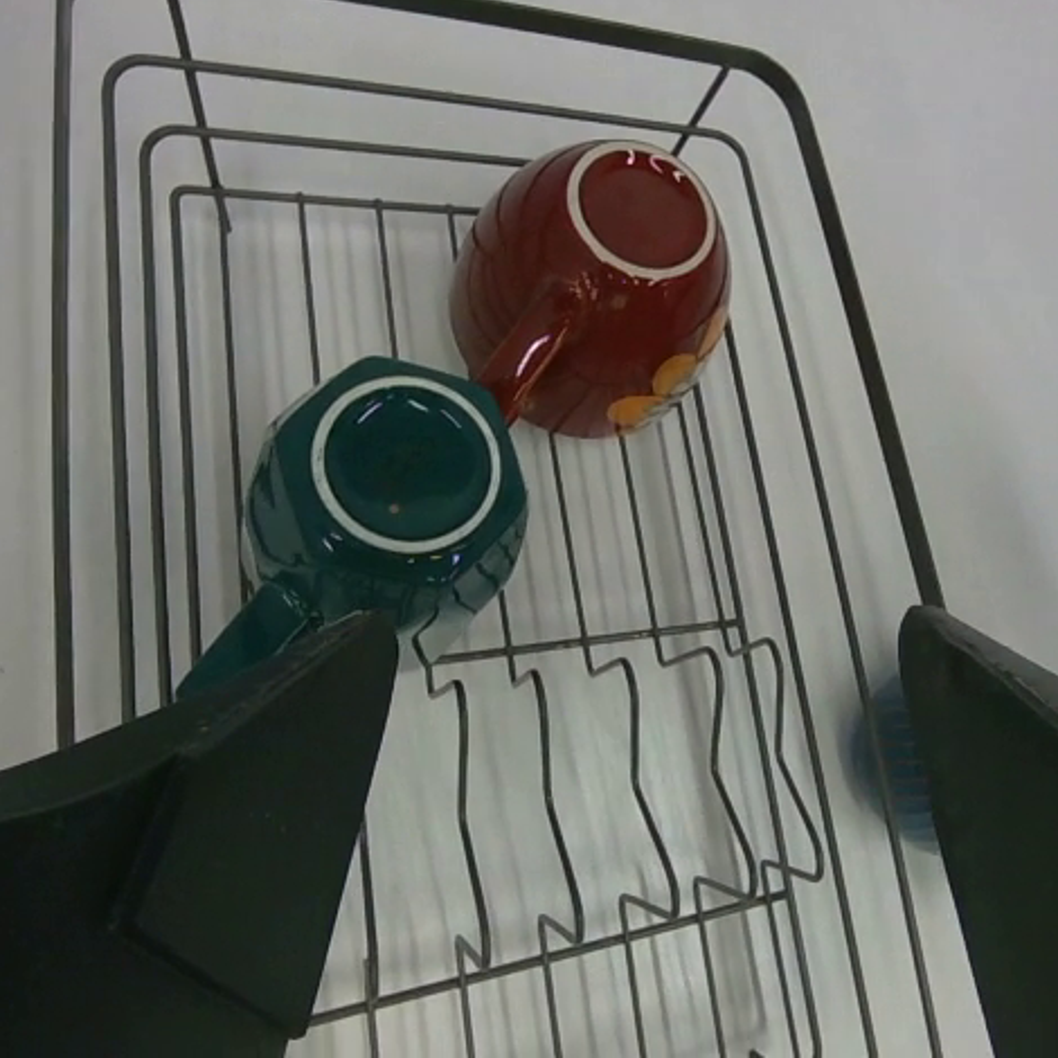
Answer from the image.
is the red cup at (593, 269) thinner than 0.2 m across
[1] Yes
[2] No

1

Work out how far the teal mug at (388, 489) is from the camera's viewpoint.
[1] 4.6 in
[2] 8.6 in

2

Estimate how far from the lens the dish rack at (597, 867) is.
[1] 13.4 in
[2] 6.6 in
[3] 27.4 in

1

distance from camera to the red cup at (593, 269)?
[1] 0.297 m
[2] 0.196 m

1

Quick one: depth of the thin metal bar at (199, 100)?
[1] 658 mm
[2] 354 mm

2

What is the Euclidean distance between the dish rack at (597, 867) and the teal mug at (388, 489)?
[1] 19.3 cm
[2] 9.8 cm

1

